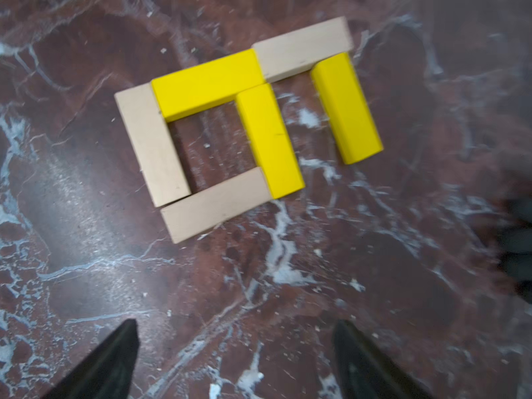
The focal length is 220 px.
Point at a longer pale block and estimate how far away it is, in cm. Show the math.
Location: (145, 123)
Opposite edges: (134, 150), (170, 137)
Apparent size = sqrt((170 - 134)**2 + (150 - 137)**2) = 38 px
True size ~ 3.0 cm
Distance = focal length * true size / apparent size = 220 * 3.0 / 38 = 17.4 cm
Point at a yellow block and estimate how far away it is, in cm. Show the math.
Location: (335, 80)
Opposite edges: (328, 115), (365, 101)
Apparent size = sqrt((365 - 328)**2 + (115 - 101)**2) = 40 px
True size ~ 3.5 cm
Distance = focal length * true size / apparent size = 220 * 3.5 / 40 = 19.2 cm
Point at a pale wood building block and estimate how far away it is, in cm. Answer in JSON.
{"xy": [289, 53], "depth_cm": 19.7}
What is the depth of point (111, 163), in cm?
19.0
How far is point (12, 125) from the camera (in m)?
0.18
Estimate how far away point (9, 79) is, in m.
0.18
